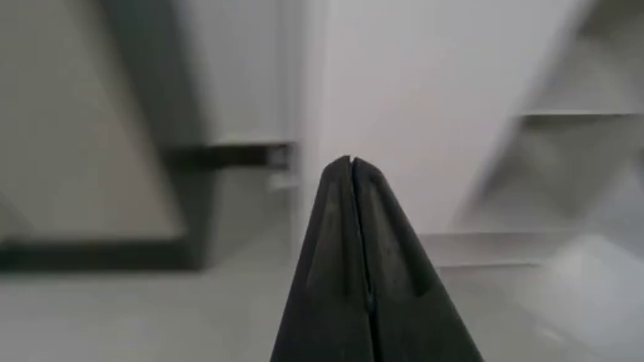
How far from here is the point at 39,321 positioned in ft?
2.10

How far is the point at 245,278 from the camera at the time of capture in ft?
2.29

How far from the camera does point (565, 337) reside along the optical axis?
658 mm

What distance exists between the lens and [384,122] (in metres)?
0.41

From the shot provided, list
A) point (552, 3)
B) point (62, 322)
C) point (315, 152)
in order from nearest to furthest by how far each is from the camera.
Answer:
point (552, 3), point (315, 152), point (62, 322)

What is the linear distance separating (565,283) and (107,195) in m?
0.73

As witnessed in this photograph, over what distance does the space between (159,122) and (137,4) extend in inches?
5.02

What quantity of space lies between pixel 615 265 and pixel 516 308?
8.46 inches

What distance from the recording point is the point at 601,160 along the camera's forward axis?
558 mm

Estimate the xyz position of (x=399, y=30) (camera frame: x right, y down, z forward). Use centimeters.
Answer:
(6.2, -12.1, 33.2)

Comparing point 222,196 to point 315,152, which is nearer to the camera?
point 315,152

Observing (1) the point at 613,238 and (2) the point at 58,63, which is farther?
(1) the point at 613,238

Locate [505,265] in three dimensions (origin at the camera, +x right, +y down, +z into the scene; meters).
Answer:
(0.325, 0.151, 0.722)

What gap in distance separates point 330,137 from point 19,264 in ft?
1.94

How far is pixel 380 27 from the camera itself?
0.33 metres

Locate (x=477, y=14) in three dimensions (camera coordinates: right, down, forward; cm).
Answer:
(12.4, -13.3, 32.8)

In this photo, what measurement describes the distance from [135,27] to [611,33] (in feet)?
1.95

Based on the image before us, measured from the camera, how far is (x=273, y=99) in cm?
70.0

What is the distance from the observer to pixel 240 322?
652 mm

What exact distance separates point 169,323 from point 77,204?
0.26m

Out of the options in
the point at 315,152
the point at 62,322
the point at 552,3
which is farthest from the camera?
the point at 62,322

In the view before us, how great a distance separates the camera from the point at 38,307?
2.142ft
